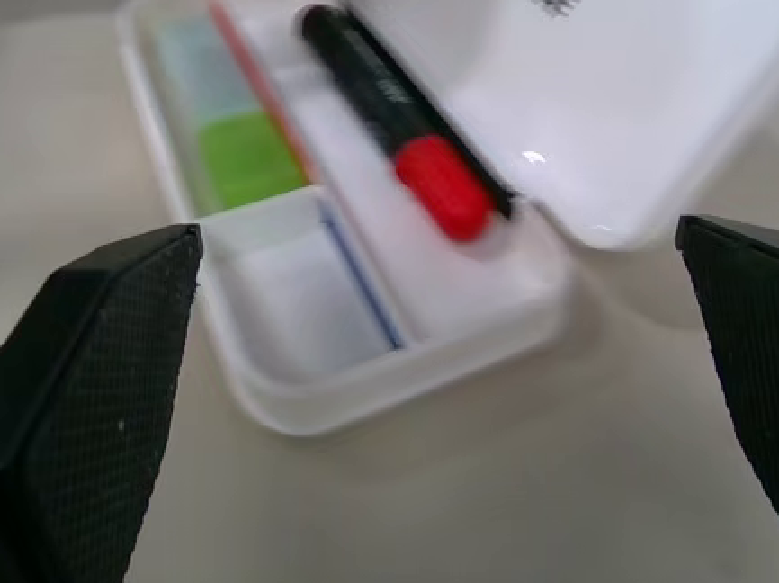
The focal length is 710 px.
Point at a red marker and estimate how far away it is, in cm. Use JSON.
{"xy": [429, 166], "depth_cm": 21.0}
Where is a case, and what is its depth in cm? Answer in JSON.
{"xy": [598, 0], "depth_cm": 19.1}
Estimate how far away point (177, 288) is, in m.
0.09
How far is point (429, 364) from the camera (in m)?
0.16
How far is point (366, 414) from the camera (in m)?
0.16
